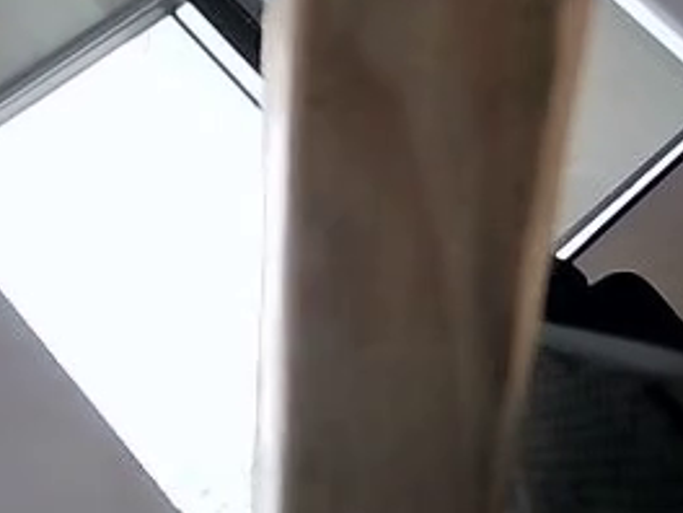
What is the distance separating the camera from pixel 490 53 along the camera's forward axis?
6.9cm

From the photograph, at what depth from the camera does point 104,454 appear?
1.705 m

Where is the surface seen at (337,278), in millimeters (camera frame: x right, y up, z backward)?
(0, -2, -66)

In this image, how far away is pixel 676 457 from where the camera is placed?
2.81 inches

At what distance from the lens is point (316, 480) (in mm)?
70

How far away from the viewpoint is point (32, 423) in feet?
5.503

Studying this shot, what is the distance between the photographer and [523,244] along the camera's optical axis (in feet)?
0.248

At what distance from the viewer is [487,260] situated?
71 millimetres

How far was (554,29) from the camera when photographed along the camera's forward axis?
0.071 m

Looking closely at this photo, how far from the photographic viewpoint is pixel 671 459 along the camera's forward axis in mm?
72
